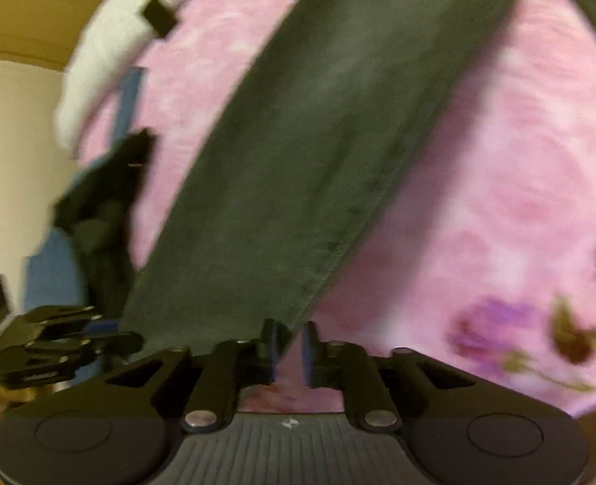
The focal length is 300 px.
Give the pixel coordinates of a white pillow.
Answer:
(100, 59)

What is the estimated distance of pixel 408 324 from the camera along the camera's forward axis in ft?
0.652

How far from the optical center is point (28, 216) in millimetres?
1078

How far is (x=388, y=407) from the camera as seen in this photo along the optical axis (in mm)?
59

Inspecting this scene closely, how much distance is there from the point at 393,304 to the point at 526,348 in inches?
4.04

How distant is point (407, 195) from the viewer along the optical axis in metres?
0.207

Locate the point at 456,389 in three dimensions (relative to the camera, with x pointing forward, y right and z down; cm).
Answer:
(6.1, 3.9, 3.5)

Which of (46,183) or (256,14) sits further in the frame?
(46,183)

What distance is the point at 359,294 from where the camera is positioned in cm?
22.2

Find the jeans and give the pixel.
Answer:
[294,169]

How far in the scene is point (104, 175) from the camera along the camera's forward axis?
16.50 inches

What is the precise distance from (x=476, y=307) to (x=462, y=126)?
0.414ft

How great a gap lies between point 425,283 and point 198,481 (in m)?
0.190

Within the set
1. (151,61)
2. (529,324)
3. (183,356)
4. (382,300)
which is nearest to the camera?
(183,356)

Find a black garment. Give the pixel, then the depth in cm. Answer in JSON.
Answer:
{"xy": [108, 197], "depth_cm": 42.5}

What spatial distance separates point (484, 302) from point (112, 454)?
0.669ft

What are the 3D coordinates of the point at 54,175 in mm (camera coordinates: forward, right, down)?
(1231, -1304, -390)

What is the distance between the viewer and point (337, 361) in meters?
0.090

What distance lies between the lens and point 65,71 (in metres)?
1.285

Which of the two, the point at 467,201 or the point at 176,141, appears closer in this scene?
the point at 467,201
